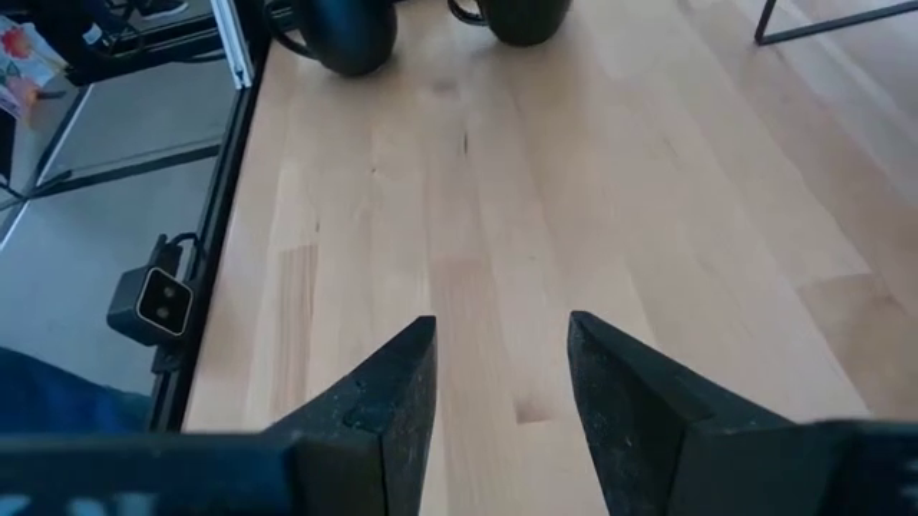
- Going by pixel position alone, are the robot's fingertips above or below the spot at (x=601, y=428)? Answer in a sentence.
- The robot's fingertips appear above the spot at (x=601, y=428) in the 2D image.
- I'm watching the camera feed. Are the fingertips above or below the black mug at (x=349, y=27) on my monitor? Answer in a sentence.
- In the picture, the fingertips are below the black mug at (x=349, y=27).
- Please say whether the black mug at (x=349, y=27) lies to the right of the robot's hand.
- No
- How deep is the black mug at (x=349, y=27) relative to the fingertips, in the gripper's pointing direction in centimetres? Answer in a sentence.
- It's 41.9 centimeters.
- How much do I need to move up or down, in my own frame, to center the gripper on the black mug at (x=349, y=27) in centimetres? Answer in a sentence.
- You need 10.8 centimeters up.
